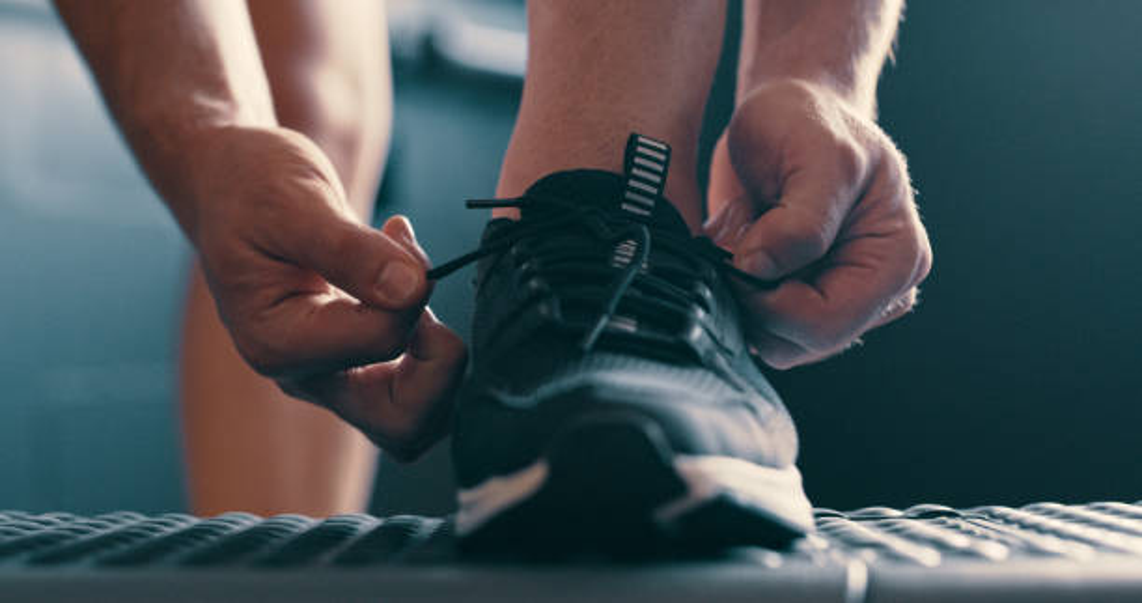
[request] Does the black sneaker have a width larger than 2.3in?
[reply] yes
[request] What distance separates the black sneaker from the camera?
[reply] about 17.5in
